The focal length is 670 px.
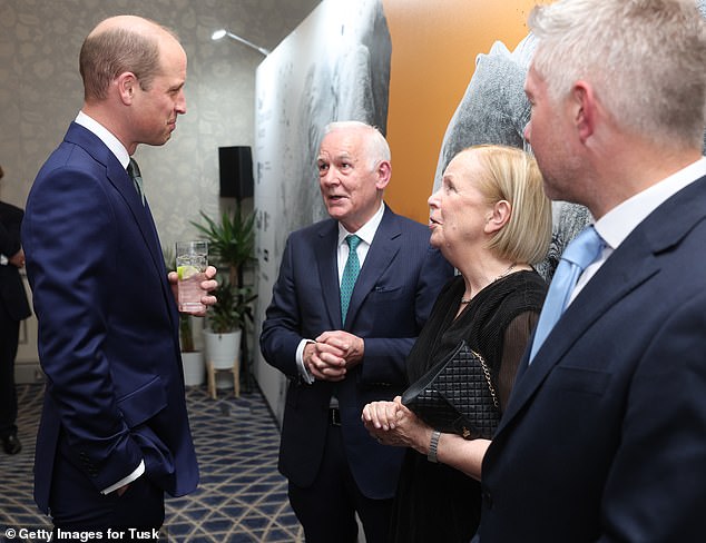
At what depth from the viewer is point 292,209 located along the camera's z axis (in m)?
4.53

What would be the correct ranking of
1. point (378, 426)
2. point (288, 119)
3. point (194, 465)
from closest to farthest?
point (378, 426) < point (194, 465) < point (288, 119)

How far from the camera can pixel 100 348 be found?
1558 mm

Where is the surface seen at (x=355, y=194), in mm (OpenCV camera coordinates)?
(9, -257, 2217)

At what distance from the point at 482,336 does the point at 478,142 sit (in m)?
0.78

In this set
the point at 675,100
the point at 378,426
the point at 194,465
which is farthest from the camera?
the point at 194,465

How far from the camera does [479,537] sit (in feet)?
3.58

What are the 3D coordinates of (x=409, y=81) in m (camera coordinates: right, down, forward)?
(0.22, -0.73, 2.56)

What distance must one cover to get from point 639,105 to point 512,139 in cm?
93

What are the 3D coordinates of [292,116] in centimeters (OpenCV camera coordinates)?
(-42, -108, 462)

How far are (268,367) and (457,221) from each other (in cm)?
400

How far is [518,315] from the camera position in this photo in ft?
4.44

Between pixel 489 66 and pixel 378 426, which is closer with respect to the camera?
pixel 378 426

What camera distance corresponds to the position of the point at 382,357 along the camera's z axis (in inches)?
79.9

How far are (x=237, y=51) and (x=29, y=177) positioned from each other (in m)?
2.29

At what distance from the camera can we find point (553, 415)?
0.86m

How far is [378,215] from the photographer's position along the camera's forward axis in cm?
230

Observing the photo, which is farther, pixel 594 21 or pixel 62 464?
pixel 62 464

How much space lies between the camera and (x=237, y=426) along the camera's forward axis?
5074 mm

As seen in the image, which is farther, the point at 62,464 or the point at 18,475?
the point at 18,475

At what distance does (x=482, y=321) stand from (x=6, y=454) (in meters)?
4.05

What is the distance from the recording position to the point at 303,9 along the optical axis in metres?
6.62

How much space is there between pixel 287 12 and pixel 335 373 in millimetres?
5445
